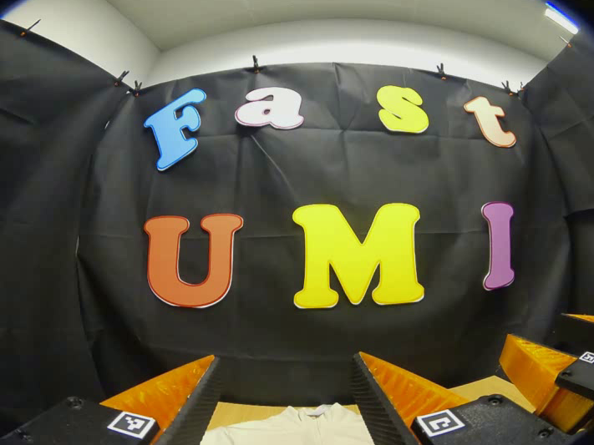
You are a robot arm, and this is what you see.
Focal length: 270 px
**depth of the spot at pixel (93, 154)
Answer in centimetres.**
72 cm

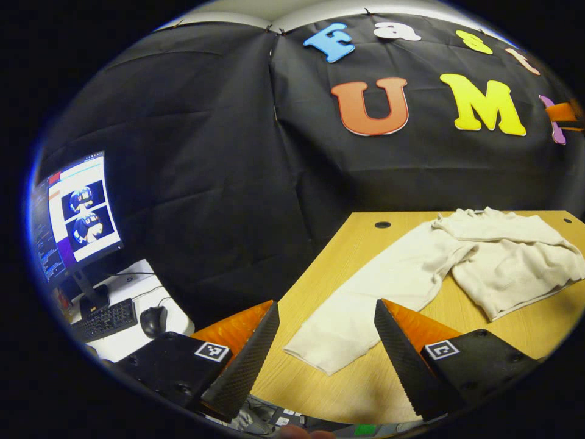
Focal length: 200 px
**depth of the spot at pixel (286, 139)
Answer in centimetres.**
76 cm

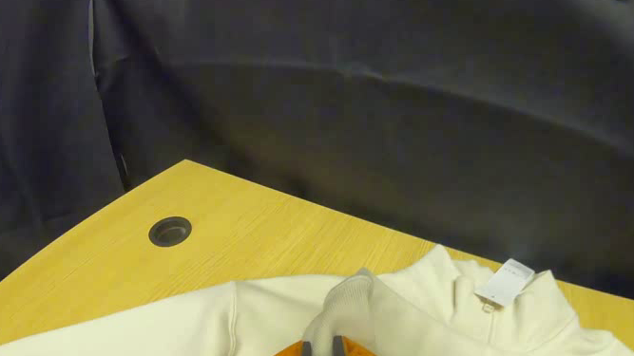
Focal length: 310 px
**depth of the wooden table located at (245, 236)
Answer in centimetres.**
34 cm

